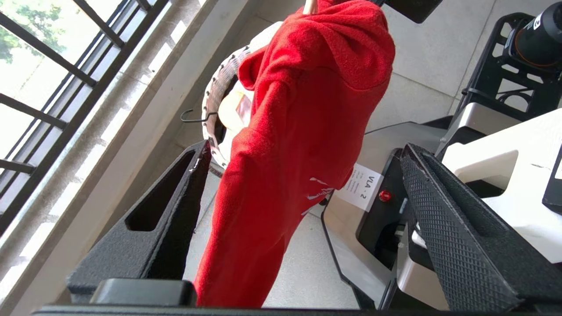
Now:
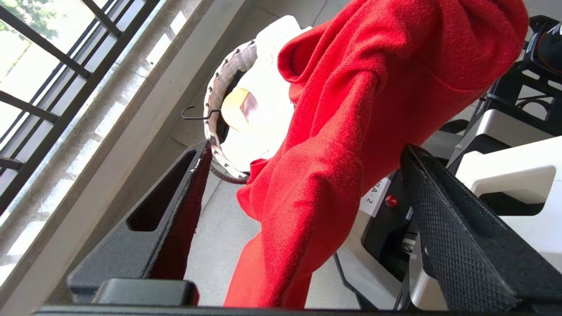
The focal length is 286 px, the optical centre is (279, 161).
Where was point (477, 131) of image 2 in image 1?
[460, 124]
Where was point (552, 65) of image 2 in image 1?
[529, 59]
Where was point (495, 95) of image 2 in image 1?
[475, 89]
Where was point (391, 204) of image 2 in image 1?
[384, 199]
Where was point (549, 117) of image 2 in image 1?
[529, 109]
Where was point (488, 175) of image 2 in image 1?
[466, 164]
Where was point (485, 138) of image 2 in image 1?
[467, 130]
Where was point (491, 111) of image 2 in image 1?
[472, 105]
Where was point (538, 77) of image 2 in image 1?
[517, 71]
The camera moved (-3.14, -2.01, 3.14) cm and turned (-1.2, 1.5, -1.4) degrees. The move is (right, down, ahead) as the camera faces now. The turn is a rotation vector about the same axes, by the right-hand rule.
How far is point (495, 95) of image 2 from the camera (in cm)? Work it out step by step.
In image 1: (475, 89)
Lens distortion: small
Corrected for the turn = (475, 89) rotated by (1.2, -1.5, 1.4) degrees = (467, 89)
Disparity in x = 467 - 495 = -28 px
Pixels from centre = 467 - 279 = 188 px
Depth = (focal length × move right - pixels from centre × move ahead) / disparity = (286 × (-3.14) - 188 × 3.14) / (-28) = (-898.04 - 590.32) / (-28) = -1488.36 / (-28) = 53.2 cm
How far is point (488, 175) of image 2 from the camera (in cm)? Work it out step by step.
In image 1: (466, 164)
Lens distortion: small
Corrected for the turn = (466, 164) rotated by (1.2, -1.5, 1.4) degrees = (455, 162)
Disparity in x = 455 - 488 = -33 px
Pixels from centre = 455 - 279 = 176 px
Depth = (focal length × move right - pixels from centre × move ahead) / disparity = (286 × (-3.14) - 176 × 3.14) / (-33) = (-898.04 - 552.64) / (-33) = -1450.68 / (-33) = 44.0 cm
